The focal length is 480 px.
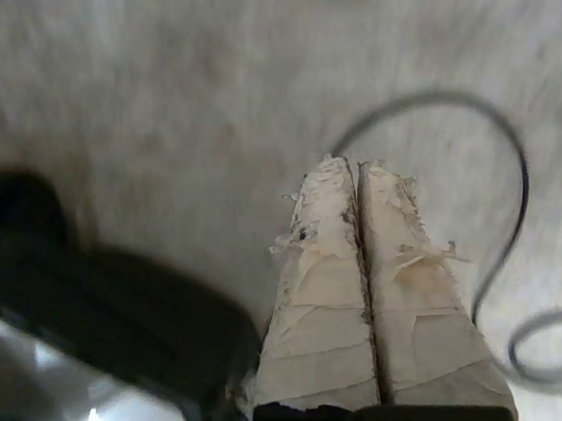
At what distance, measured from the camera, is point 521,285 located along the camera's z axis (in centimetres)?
50.1

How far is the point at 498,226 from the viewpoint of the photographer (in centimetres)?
47.6

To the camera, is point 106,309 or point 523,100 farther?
point 523,100

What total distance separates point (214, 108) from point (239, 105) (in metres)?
0.024

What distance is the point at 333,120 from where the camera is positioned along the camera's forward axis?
455 mm

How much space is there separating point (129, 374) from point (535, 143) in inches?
15.62

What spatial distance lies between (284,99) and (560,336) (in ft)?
1.349

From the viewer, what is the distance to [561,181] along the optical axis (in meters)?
0.452

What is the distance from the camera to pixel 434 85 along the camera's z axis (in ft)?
1.413

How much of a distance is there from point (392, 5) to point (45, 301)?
352 mm

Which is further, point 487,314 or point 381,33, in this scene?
point 487,314

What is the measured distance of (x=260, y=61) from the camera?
0.442 meters

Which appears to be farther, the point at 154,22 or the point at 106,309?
the point at 154,22

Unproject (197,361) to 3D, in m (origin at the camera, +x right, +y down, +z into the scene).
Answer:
(-0.061, 0.110, 0.357)

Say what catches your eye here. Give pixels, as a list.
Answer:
- black cable [523, 169]

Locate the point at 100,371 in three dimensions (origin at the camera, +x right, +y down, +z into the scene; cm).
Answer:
(-10.8, 9.7, 29.6)

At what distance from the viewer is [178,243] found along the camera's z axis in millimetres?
526

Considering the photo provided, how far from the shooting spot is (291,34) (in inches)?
16.94
